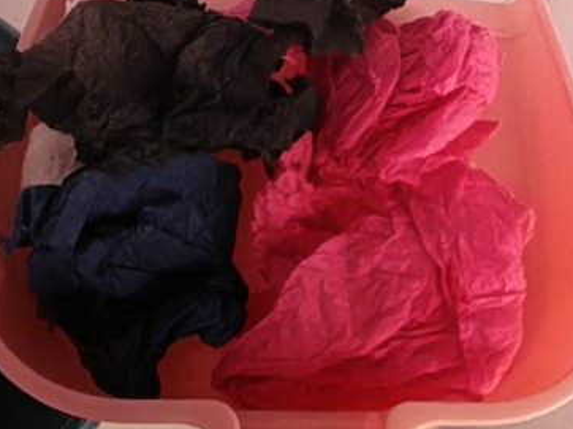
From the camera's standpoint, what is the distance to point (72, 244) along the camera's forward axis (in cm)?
11.7

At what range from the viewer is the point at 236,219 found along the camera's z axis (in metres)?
0.131

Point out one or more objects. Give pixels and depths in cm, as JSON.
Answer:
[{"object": "paper scraps", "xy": [379, 250], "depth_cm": 11.7}]

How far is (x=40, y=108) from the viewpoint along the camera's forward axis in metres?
0.119

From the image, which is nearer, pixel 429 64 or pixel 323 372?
pixel 323 372

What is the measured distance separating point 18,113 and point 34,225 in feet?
0.086

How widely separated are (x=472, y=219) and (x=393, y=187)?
0.76 inches

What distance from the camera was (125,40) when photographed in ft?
0.409

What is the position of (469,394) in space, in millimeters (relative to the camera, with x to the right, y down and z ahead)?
(37, 36, 106)

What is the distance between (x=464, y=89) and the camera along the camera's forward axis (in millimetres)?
131

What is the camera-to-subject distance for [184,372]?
0.122 meters

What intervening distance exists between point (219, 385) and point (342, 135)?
0.063m

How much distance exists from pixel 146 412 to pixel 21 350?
1.19 inches

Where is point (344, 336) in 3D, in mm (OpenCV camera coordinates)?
(11, 24, 109)

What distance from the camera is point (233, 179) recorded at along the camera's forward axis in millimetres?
131

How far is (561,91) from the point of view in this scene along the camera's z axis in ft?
0.438

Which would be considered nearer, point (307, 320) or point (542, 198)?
point (307, 320)
